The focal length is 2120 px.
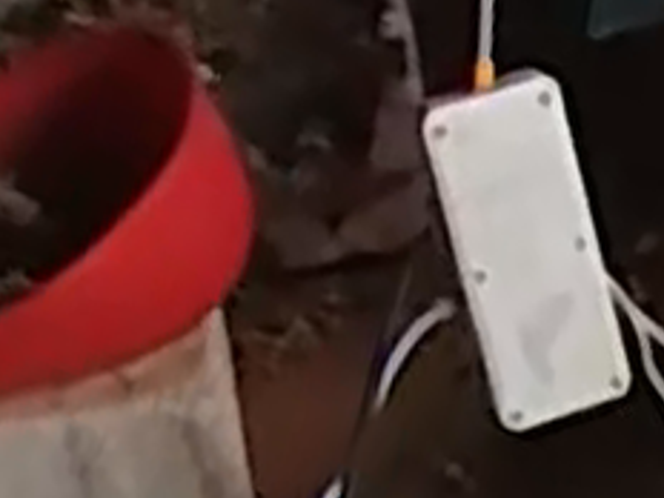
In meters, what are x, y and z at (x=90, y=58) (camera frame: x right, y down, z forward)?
(-0.251, -0.199, 2.246)

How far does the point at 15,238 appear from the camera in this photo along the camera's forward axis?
218.0cm

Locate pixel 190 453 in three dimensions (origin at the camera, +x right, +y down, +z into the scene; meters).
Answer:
(-0.136, 0.198, 2.064)

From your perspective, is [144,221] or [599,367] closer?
[599,367]

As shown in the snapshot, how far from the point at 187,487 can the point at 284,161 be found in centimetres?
57.1

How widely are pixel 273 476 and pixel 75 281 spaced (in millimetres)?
639

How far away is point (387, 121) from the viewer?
258.2 cm

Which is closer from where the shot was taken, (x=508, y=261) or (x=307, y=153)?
(x=508, y=261)

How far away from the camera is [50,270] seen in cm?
214.8

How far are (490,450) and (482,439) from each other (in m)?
0.018

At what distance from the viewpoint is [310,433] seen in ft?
8.711

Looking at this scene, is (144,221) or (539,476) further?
(539,476)

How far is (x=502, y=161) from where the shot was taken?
1.148m

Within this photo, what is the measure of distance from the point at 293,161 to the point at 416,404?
0.338 metres

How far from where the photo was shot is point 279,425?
2702mm

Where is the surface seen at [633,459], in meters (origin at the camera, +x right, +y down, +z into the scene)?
(0.330, 0.230, 2.297)

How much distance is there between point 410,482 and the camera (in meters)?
2.433

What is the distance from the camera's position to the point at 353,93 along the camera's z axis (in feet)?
8.458

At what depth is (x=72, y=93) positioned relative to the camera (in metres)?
2.245

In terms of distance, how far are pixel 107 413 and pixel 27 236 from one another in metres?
0.253

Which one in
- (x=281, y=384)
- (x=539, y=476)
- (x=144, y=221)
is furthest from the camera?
(x=281, y=384)

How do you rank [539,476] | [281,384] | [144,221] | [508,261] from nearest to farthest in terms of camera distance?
[508,261]
[144,221]
[539,476]
[281,384]

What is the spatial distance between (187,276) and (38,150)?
0.725ft
